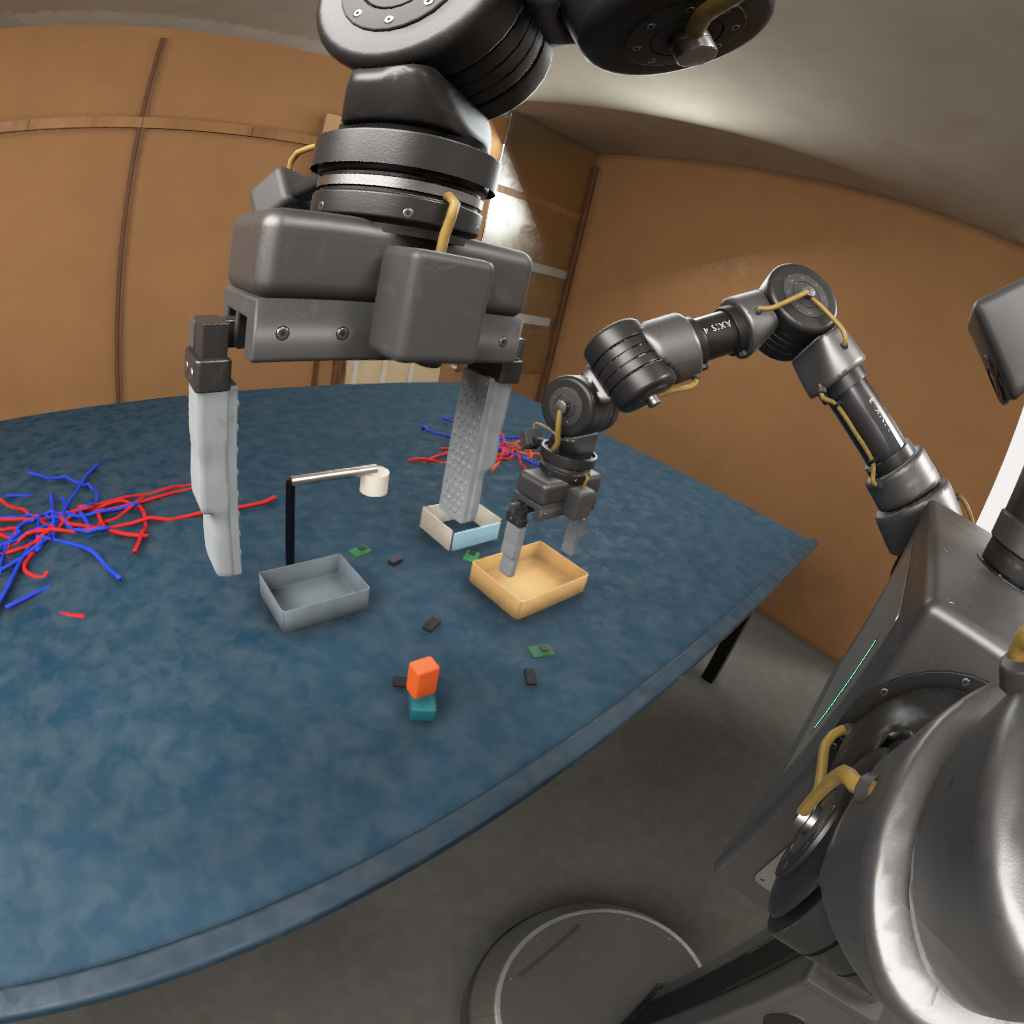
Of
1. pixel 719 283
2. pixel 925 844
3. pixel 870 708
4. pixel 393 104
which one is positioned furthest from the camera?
pixel 719 283

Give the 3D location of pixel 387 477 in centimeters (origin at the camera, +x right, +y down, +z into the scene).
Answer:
(-25.7, -7.1, 104.0)

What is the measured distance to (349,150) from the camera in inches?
4.99

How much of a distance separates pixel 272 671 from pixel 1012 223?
2950 millimetres

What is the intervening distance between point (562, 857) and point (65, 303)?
2695mm

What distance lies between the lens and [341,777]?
611mm

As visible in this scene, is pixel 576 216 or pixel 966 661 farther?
pixel 576 216

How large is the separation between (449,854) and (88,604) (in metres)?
1.104

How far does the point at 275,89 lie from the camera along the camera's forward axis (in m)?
1.530

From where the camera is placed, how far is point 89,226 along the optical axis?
132.5 cm

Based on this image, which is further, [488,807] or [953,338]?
[953,338]

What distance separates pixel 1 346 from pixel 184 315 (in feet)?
2.826

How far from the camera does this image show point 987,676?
0.556ft

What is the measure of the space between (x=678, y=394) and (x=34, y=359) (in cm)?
329.9

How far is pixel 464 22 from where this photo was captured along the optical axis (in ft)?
0.335

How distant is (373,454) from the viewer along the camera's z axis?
1.619 metres

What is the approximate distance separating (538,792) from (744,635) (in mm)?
1556

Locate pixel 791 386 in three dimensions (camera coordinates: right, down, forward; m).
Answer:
(1.470, -0.660, 2.375)

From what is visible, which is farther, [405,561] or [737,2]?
[405,561]

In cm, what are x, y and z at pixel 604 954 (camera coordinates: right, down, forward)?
(19.8, 94.8, 80.1)

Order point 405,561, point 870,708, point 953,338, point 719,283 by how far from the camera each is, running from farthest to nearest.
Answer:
1. point 719,283
2. point 953,338
3. point 405,561
4. point 870,708

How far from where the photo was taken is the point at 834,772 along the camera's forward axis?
0.136m

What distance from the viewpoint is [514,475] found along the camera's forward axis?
5.603 feet
